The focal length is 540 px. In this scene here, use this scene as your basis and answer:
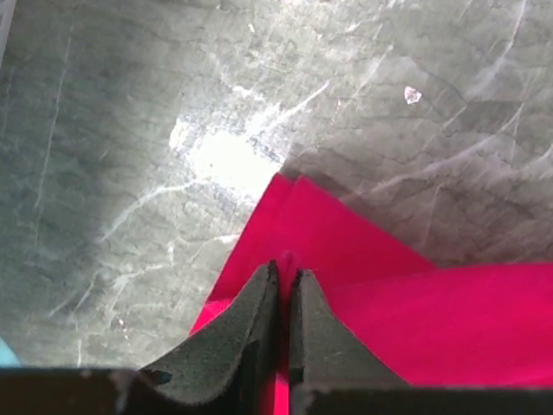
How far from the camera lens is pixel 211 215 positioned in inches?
9.81

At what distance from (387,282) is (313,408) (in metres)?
0.203

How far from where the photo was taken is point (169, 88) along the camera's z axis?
9.16 inches

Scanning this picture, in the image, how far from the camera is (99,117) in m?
0.243

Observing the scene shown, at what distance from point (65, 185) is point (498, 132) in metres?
0.193

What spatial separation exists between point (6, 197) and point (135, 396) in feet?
0.854

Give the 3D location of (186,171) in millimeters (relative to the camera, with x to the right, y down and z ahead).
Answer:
(-40, -16, 244)

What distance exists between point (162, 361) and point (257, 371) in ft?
0.052

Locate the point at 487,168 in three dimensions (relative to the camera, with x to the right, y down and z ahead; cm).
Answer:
(8.7, -1.6, 21.8)

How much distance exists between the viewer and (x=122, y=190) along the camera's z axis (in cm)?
25.4

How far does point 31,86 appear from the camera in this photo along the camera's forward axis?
245mm

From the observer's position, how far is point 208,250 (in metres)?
0.256

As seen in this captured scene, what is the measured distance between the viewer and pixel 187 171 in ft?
0.801

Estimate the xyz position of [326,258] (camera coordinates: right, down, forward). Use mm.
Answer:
(22, 22, 231)

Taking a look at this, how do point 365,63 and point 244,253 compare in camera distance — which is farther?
point 244,253

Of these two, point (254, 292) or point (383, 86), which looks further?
point (383, 86)

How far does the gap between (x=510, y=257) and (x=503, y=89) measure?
7.2 centimetres

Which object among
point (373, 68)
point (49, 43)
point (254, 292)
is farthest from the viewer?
point (49, 43)

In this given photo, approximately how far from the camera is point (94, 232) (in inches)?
10.40

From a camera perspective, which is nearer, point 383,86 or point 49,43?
point 383,86

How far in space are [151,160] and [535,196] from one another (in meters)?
0.166

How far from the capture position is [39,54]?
239mm

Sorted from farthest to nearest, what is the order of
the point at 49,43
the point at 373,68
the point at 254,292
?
the point at 49,43
the point at 373,68
the point at 254,292
